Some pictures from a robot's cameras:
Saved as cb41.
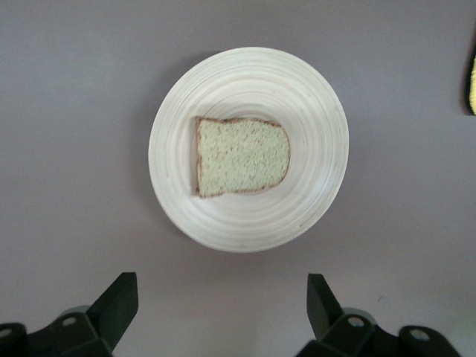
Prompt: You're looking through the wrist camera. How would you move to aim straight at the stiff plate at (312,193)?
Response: Right 5 inches, then up 1 inch.

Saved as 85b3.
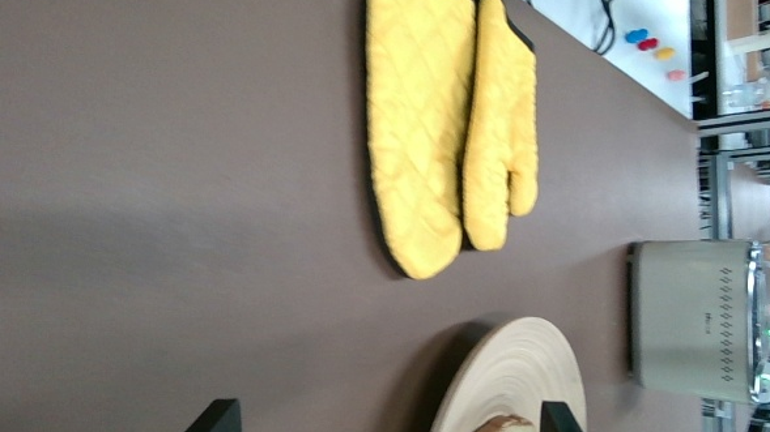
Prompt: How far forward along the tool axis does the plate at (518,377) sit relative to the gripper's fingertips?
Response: Approx. 12 inches.

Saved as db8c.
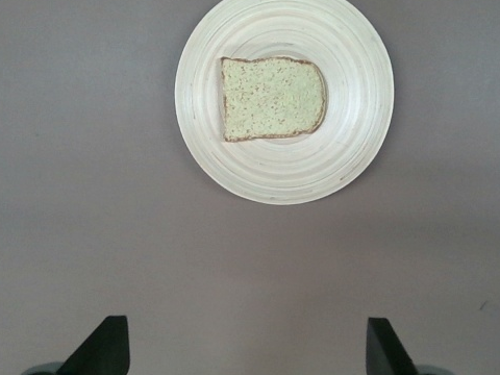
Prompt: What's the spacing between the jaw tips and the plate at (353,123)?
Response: Approx. 18 inches.

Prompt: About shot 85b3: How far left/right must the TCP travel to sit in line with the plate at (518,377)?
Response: Right 4 inches.

